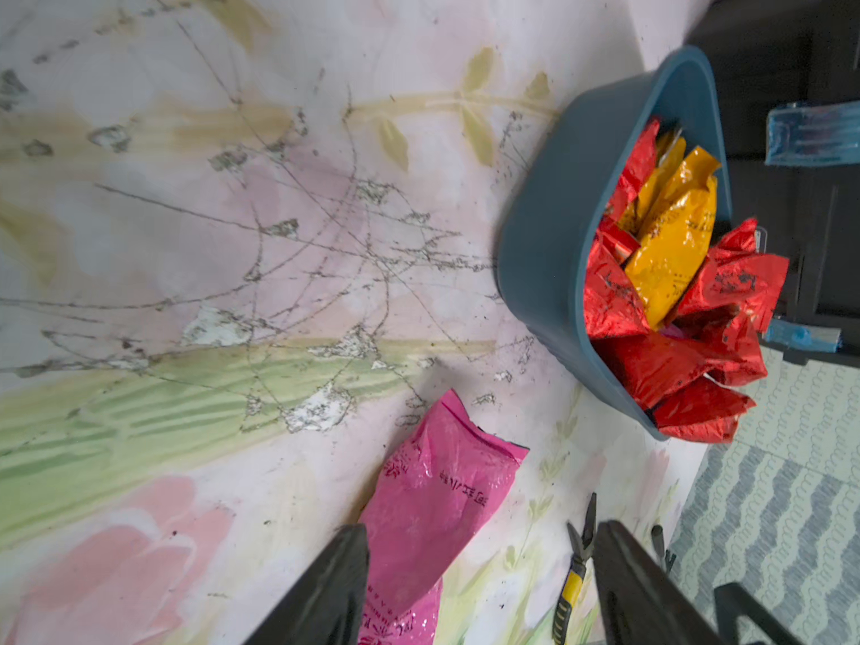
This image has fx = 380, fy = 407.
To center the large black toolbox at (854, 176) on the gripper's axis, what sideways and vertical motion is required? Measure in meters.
0.287 meters to the right, then 0.055 meters up
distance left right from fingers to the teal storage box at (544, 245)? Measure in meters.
0.030 meters to the right
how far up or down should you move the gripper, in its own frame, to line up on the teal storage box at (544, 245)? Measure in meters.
0.039 meters up
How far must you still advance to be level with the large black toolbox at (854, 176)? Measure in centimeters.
24.6 centimeters
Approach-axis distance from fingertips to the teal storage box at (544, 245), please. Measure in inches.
4.6 inches
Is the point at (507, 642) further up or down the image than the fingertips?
down
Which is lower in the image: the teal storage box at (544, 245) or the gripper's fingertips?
the gripper's fingertips
